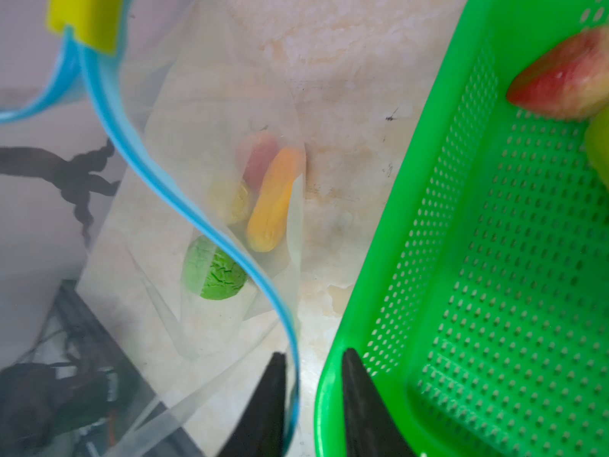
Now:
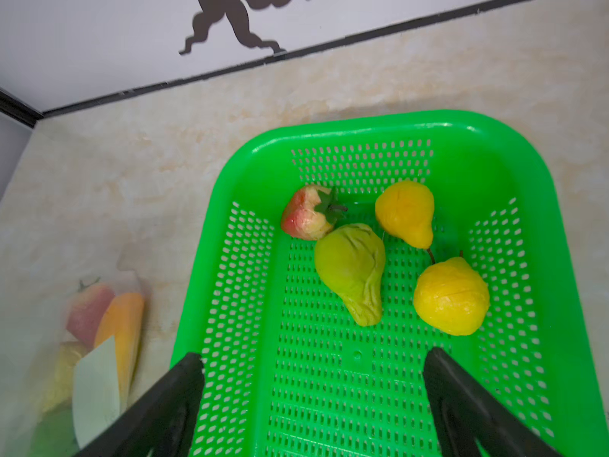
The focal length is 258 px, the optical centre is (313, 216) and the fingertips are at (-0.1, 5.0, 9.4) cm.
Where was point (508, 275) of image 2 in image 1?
out of view
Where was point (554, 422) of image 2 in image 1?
out of view
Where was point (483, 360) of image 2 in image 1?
out of view
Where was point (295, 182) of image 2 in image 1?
[566, 25]
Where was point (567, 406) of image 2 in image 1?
out of view
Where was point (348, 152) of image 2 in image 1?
out of view
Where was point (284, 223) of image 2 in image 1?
[531, 84]
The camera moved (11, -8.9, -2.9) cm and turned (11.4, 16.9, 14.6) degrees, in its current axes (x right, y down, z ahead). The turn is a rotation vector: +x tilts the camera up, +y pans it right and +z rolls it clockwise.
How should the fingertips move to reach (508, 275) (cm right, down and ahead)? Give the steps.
In image 1: out of view, so can't triangulate
Depth ≈ 18.8 cm
Right of the camera ≈ 14.3 cm
Down from the camera ≈ 4.1 cm
From the fingertips = (right, down, depth) - fingertips = (14.3, 4.1, 18.8) - (-0.1, 5.0, 9.4) = (14.4, -0.9, 9.4) cm
Between the fingers? no
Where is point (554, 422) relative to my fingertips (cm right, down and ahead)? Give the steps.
In image 1: out of view, so can't triangulate
Depth ≈ 14.3 cm
Right of the camera ≈ 13.4 cm
Down from the camera ≈ 10.7 cm
From the fingertips = (right, down, depth) - fingertips = (13.4, 10.7, 14.3) - (-0.1, 5.0, 9.4) = (13.5, 5.7, 4.9) cm
Between the fingers? no
